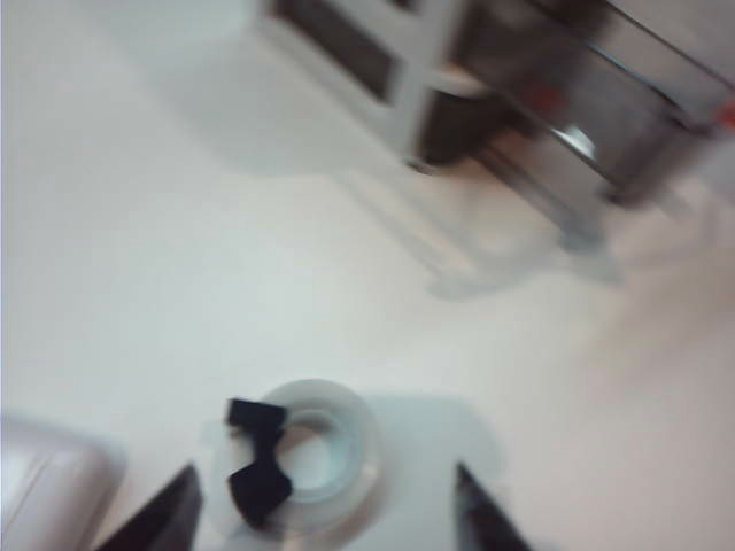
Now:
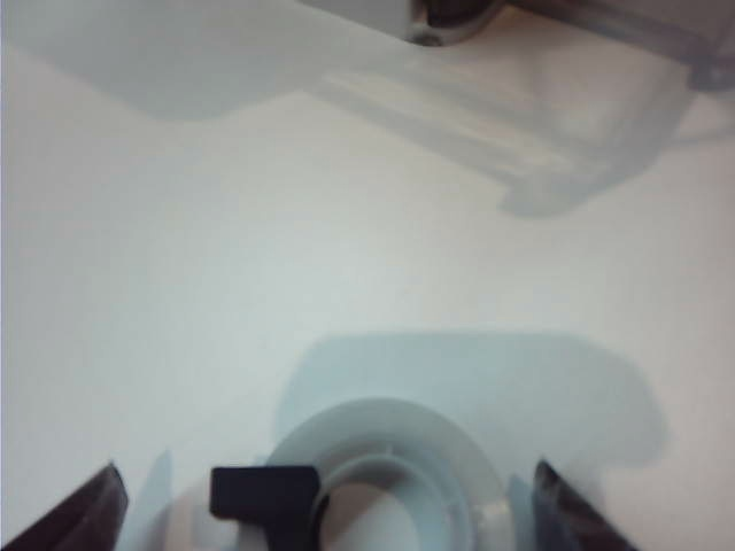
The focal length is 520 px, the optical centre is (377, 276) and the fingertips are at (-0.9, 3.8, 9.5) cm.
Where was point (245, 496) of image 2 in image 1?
[246, 416]
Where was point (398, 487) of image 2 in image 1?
[324, 433]
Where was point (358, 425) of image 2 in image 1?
[312, 393]
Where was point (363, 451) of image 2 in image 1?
[314, 407]
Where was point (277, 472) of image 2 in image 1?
[265, 406]
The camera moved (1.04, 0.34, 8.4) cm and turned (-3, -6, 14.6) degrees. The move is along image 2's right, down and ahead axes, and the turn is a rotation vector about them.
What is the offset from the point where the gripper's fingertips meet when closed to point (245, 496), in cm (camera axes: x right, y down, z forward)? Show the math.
Same point in image 1: (246, 416)
Lens distortion: small
Corrected for the turn = (246, 416) rotated by (3, 6, -14.6) degrees = (338, 406)
Parallax in x = 338 - 245 = 93 px
Pixels from centre = 338 - 377 = -39 px
Depth = (focal length * move right - pixels from centre * move ahead) / parallax = (520 * 1.04 - (-39) * 8.4) / 93 = (540.8 - (-327.6)) / 93 = 868.4 / 93 = 9.3 cm
Right of the camera = (x - centre x) * depth / focal length = (245 - 377) * 9.3 / 520 = -2.4 cm
Down from the camera = (y - centre y) * depth / focal length = (496 - 276) * 9.3 / 520 = 3.9 cm
From the fingertips = (right, down, depth) - fingertips = (-2.4, 3.9, 9.3) - (-0.9, 3.8, 9.5) = (-1.5, 0.1, -0.2) cm
Between the fingers? yes
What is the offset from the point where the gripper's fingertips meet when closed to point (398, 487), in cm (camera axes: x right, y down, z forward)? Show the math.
Same point in image 1: (324, 433)
Lens distortion: small
Corrected for the turn = (324, 433) rotated by (3, 6, -14.6) degrees = (416, 405)
Parallax in y = 405 - 487 = -82 px
Pixels from centre = 405 - 276 = 129 px
Depth = (focal length * move down - pixels from centre * move ahead) / parallax = (520 * 0.34 - 129 * 8.4) / (-82) = (176.8 - 1083.6) / (-82) = -906.8 / (-82) = 11.1 cm
Right of the camera = (x - centre x) * depth / focal length = (398 - 377) * 11.1 / 520 = 0.4 cm
Down from the camera = (y - centre y) * depth / focal length = (487 - 276) * 11.1 / 520 = 4.5 cm
From the fingertips = (right, down, depth) - fingertips = (0.4, 4.5, 11.1) - (-0.9, 3.8, 9.5) = (1.3, 0.7, 1.6) cm
Between the fingers? maybe
